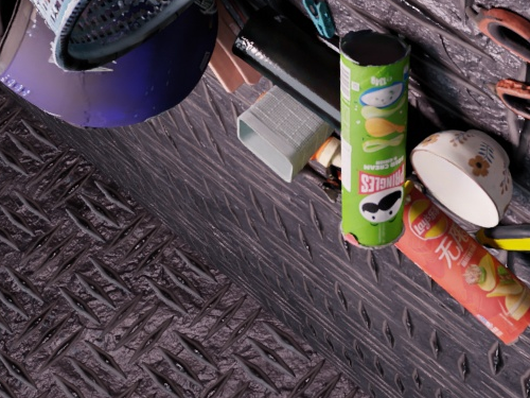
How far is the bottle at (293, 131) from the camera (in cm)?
132.0
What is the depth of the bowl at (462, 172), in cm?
99.6
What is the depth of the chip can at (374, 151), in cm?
99.9
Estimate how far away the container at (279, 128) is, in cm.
119.7
